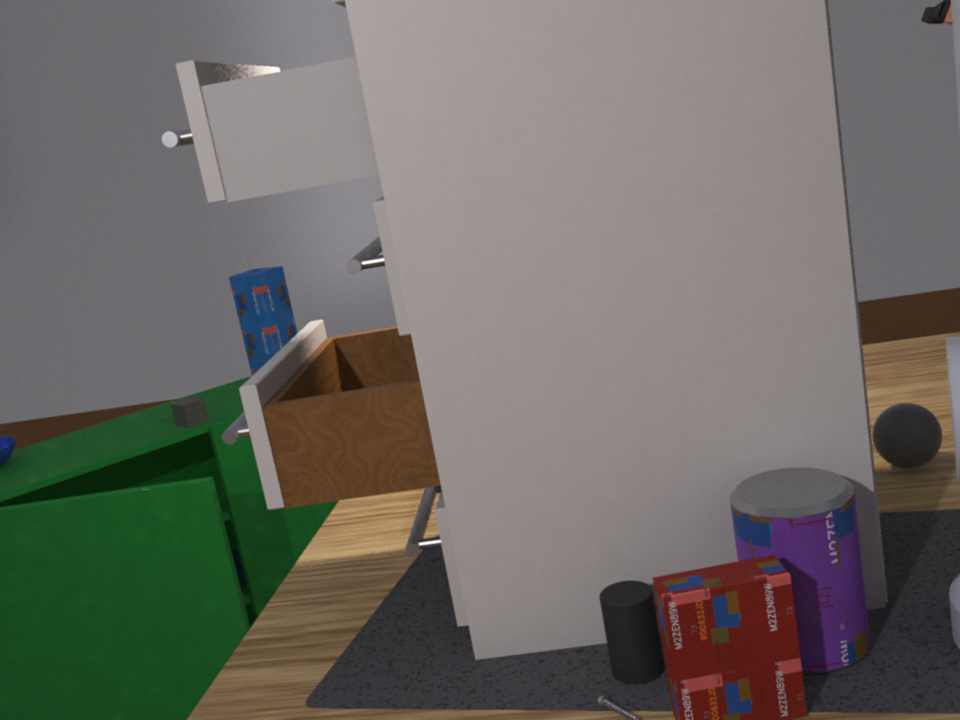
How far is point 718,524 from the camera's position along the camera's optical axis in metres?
0.71

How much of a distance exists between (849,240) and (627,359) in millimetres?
155

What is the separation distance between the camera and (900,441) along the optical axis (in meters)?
0.91

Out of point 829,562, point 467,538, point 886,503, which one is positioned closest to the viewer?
point 829,562

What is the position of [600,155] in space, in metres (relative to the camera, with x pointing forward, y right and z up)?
(0.660, 0.074, 0.125)

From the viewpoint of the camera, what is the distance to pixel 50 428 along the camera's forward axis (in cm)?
556.6

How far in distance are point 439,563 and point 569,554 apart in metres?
0.22

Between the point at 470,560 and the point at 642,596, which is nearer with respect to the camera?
the point at 642,596

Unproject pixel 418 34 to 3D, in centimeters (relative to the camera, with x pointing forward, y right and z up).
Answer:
(65.0, -3.7, 19.7)

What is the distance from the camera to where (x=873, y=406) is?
1.11m

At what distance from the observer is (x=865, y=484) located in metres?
0.70

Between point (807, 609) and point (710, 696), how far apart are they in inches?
3.28

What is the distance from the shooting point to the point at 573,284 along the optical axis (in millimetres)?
680

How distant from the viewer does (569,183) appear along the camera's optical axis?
0.67 meters

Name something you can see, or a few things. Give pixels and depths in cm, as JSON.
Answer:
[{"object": "cylinder", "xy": [632, 632], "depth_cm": 67.2}, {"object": "ball", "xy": [907, 435], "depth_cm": 91.0}]

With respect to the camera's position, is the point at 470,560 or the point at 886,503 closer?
the point at 470,560

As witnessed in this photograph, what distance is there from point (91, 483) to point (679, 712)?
1531 millimetres

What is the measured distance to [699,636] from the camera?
0.60 metres
